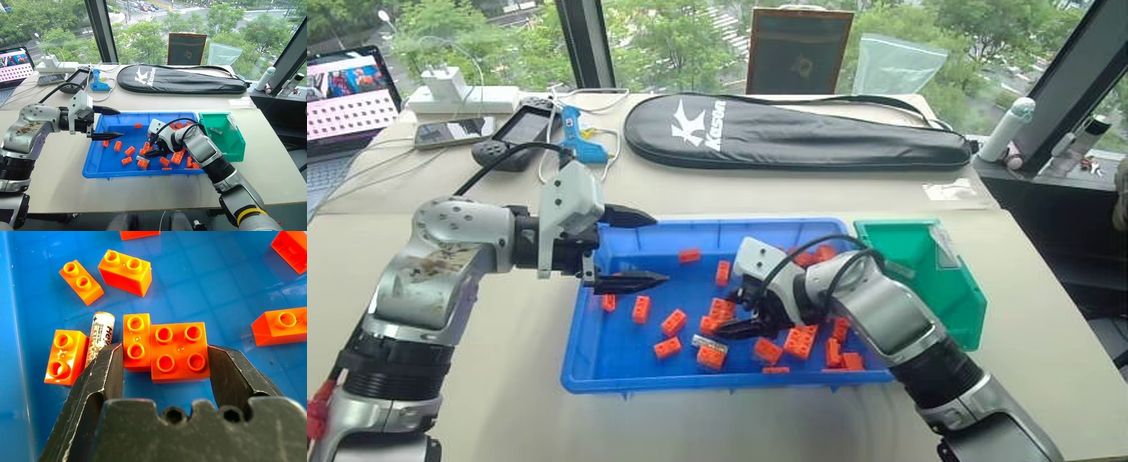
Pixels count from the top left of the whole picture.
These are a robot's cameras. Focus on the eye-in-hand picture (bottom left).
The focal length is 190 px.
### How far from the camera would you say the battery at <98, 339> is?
About 110 mm

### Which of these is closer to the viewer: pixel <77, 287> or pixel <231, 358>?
Pixel <231, 358>

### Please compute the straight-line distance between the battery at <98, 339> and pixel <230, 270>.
About 103 mm

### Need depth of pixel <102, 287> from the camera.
About 136 mm

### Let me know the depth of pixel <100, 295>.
About 134 mm

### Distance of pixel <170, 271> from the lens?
About 136 mm

